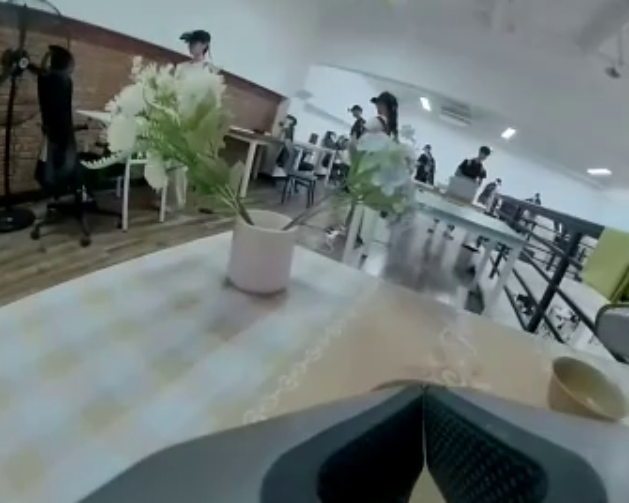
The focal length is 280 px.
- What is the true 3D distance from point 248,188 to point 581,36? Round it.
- Roughly 478 cm
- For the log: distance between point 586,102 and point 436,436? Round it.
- Roughly 442 cm
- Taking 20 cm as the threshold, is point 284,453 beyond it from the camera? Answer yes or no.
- No
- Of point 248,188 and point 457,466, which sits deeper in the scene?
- Point 248,188
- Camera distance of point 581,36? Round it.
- Roughly 188 cm
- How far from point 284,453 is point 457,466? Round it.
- Roughly 6 cm
